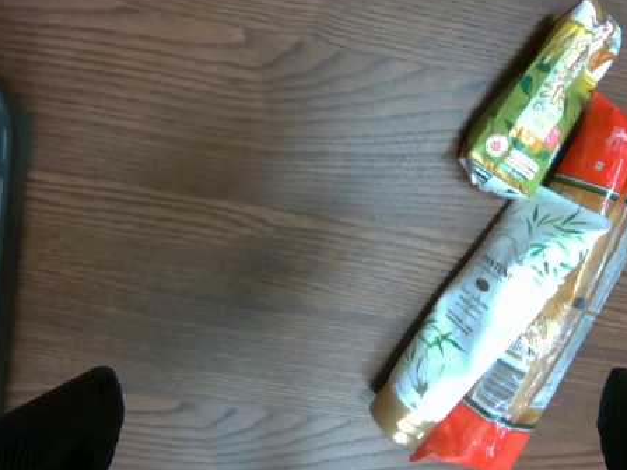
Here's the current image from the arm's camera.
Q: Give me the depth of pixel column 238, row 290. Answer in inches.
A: 14.0 inches from the camera.
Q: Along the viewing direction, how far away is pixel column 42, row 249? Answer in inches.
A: Its depth is about 13.9 inches.
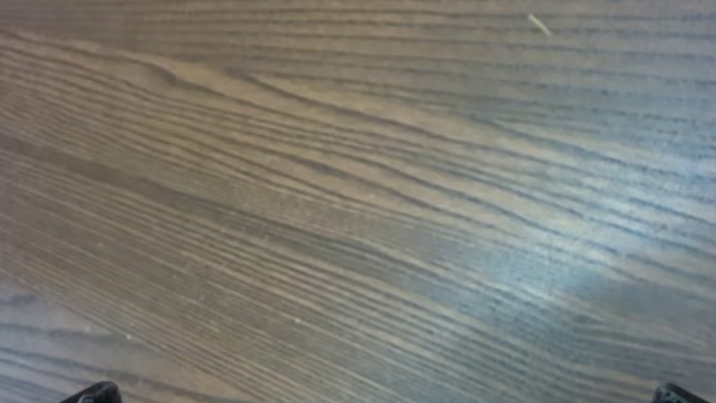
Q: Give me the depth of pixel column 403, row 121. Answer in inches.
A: 10.3 inches from the camera.
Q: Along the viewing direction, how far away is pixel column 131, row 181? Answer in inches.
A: Its depth is about 12.8 inches.
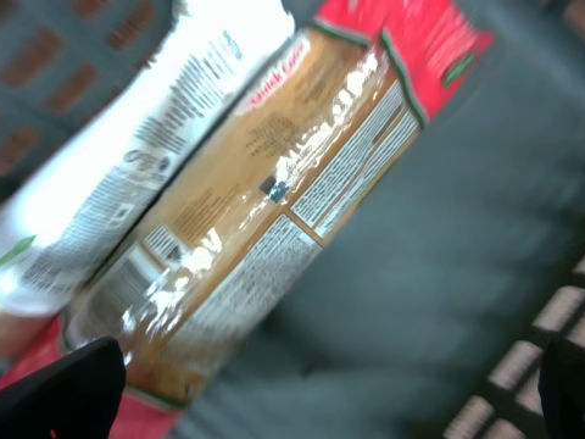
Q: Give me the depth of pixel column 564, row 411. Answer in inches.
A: 2.9 inches from the camera.
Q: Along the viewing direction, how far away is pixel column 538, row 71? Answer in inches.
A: Its depth is about 8.5 inches.
